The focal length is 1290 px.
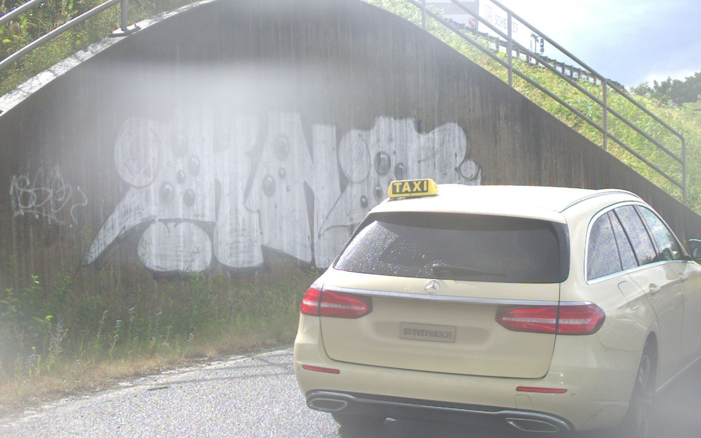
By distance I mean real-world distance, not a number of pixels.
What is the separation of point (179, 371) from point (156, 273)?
3027 mm

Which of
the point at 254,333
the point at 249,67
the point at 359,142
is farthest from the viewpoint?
the point at 359,142

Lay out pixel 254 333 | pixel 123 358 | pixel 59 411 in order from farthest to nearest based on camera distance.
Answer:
pixel 254 333 → pixel 123 358 → pixel 59 411

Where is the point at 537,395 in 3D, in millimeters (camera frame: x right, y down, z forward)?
(909, 848, 6239)

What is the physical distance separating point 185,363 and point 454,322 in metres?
4.22

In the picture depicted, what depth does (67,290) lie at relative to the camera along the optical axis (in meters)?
11.7

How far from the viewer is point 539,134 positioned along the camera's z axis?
1864 centimetres

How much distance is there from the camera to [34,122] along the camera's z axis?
38.2 feet

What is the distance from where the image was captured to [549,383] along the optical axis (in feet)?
20.4

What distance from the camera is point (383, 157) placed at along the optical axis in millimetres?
16350

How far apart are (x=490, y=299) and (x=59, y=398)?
3728 mm

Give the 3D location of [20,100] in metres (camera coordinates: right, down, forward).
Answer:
(-3.07, -1.10, 11.97)

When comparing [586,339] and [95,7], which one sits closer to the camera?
[586,339]

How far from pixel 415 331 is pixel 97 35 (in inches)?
312

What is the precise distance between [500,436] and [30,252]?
256 inches

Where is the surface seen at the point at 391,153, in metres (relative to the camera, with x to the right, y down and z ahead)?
(0.52, -0.83, 16.39)

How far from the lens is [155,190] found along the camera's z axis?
13.2 meters

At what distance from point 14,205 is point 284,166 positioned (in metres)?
4.14

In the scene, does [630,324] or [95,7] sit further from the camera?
[95,7]

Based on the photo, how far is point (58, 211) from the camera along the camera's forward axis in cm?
1196

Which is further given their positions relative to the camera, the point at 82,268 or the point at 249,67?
the point at 249,67

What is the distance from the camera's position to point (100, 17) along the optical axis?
14235mm

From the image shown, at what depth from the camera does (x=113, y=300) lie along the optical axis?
40.8 feet
